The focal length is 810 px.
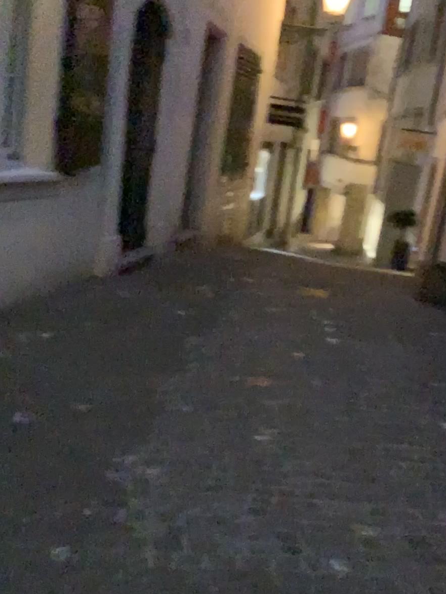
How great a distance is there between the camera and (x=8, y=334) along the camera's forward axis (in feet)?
16.2

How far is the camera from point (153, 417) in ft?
12.9

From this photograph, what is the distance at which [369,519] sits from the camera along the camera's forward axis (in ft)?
10.3

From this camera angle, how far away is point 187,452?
357cm

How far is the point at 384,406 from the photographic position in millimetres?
4632

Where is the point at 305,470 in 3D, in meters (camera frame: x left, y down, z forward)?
(-0.36, 0.77, 3.55)

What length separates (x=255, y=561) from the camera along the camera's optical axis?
2683mm

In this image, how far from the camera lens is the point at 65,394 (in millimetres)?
4076

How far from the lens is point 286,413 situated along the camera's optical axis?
429 centimetres

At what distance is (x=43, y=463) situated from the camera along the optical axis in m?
3.24
